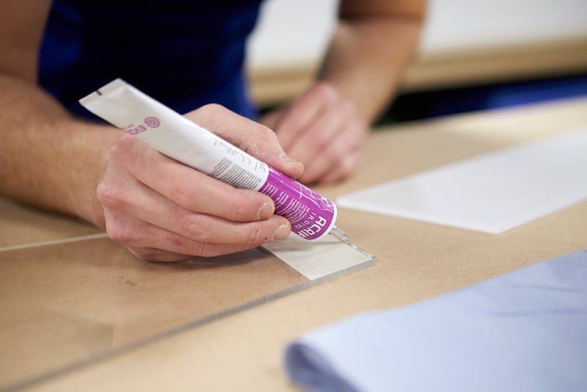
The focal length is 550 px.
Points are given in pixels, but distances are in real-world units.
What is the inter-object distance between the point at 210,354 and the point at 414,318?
0.14 m

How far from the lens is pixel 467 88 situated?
2219 mm

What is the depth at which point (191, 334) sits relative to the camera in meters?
0.39

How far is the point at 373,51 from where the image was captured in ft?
3.41

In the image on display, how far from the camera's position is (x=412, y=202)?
66 cm

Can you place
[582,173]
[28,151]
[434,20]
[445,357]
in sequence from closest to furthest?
[445,357] < [28,151] < [582,173] < [434,20]

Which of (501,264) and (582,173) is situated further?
(582,173)

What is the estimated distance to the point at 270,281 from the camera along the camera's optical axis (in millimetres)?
458

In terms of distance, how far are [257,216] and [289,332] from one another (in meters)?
0.10

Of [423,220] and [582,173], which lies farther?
[582,173]

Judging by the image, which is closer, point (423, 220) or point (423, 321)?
point (423, 321)

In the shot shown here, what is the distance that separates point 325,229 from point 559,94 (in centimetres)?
221

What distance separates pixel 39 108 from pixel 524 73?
205cm

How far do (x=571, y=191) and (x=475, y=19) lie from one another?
1.53 metres

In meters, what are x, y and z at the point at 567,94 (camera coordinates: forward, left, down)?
(2.34, -1.17, -0.44)

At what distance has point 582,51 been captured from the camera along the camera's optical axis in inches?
88.4

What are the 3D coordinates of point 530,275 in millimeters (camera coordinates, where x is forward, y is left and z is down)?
(419, -182, 61)

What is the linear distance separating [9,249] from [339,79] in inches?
25.3

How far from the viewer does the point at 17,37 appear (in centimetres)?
64

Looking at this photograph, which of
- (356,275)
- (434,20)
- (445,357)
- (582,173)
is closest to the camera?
(445,357)

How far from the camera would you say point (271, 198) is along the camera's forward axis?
0.45m

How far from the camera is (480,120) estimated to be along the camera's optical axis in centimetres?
113

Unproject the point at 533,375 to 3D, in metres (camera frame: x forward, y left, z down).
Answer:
(0.32, -0.14, 0.11)
